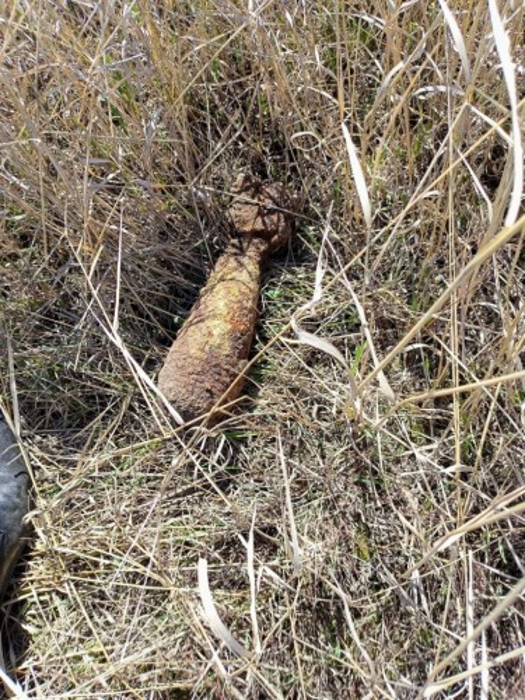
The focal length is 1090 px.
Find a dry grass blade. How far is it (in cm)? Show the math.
Location: (359, 177)
Endpoints: (343, 122), (370, 227)
Size in the image = √((370 − 343)² + (227 − 122)²) = 108 px
True size ≈ 9.7 cm
Distance = focal length × true size / size in the image = 1090 × 9.7 / 108 = 97.9 cm
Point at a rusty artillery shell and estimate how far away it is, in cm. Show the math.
Location: (226, 305)
Endpoints: (186, 420), (270, 185)
Size in the image = √((270 − 186)² + (420 − 185)²) = 250 px
True size ≈ 26.7 cm
Distance = focal length × true size / size in the image = 1090 × 26.7 / 250 = 116.4 cm
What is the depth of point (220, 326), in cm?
115.7
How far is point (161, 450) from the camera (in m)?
1.167
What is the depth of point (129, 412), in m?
1.196
